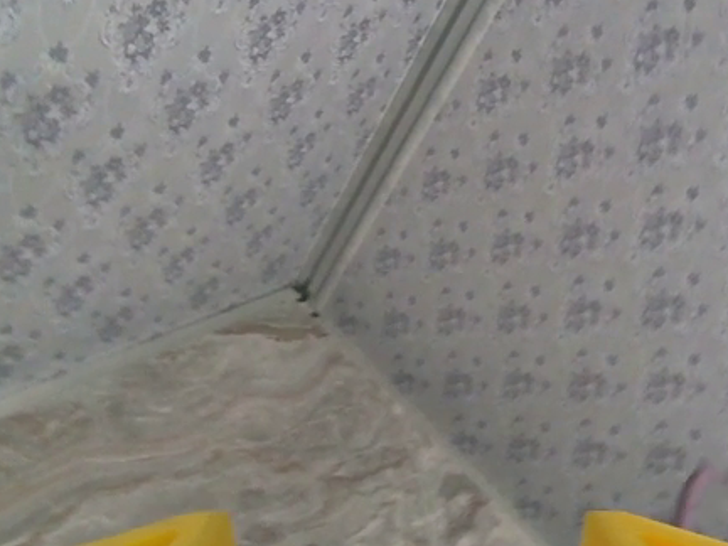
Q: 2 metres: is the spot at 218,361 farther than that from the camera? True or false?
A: False.
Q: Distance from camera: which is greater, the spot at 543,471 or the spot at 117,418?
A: The spot at 543,471.
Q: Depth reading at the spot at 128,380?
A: 0.680 metres.
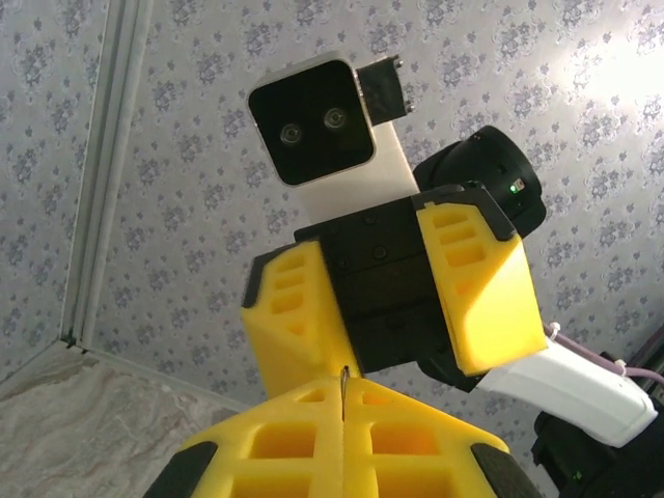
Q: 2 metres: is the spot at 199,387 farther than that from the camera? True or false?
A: False.
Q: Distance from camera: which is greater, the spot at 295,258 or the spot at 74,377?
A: The spot at 74,377.
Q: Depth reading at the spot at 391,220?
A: 0.168 metres.
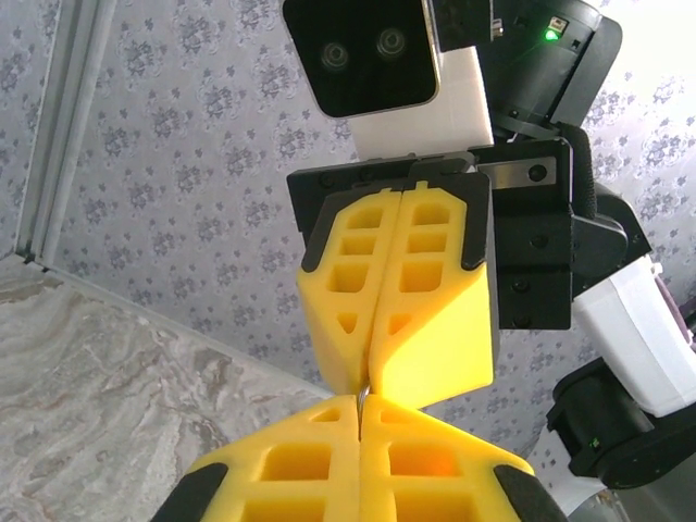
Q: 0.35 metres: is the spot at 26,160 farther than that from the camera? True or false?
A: True.
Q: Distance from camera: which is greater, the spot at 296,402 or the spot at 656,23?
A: The spot at 296,402.
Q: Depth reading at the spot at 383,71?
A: 0.132 metres.
